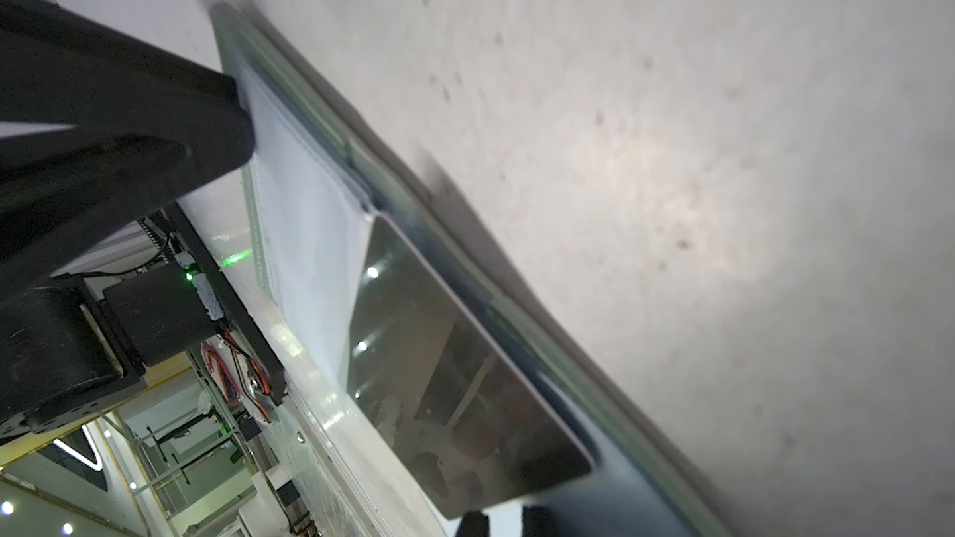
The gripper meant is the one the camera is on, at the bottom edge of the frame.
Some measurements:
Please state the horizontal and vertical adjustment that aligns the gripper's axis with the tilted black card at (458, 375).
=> 1 cm to the left, then 3 cm up.
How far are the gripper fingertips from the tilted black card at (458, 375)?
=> 3 cm.
